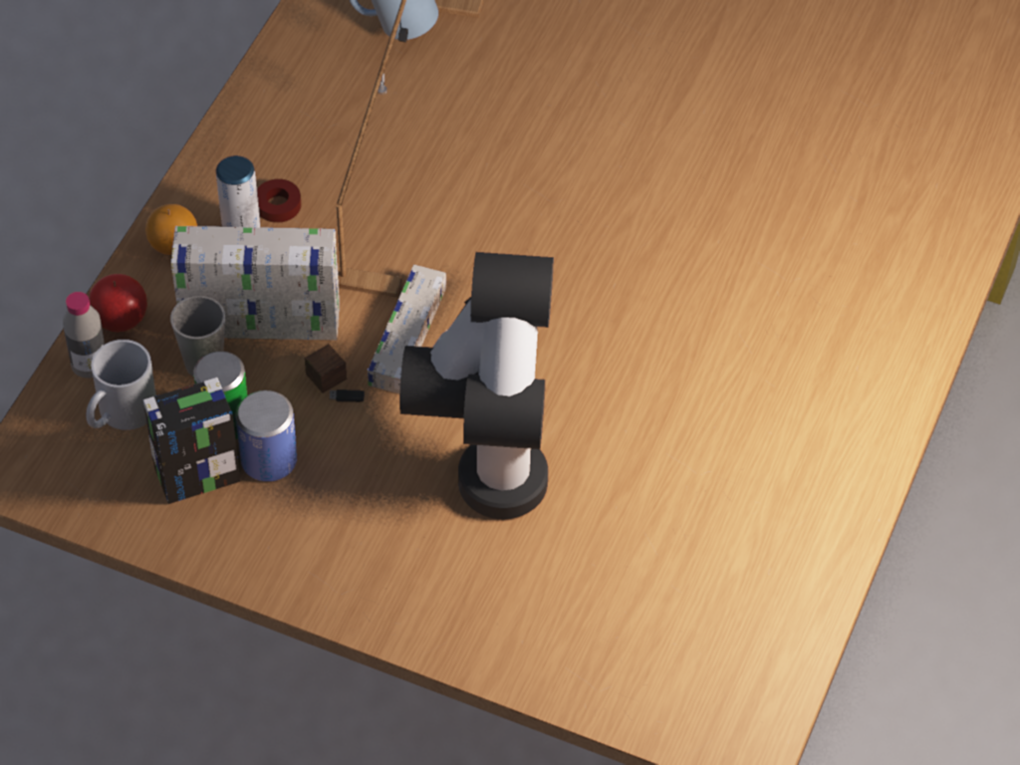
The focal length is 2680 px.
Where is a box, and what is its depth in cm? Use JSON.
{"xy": [192, 440], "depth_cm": 341.2}
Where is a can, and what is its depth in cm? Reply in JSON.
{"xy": [237, 192], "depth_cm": 367.1}
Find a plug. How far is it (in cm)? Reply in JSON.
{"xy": [348, 395], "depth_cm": 359.8}
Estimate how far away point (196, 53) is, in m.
5.22
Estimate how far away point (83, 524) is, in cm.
348.1
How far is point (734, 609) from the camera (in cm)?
341.8
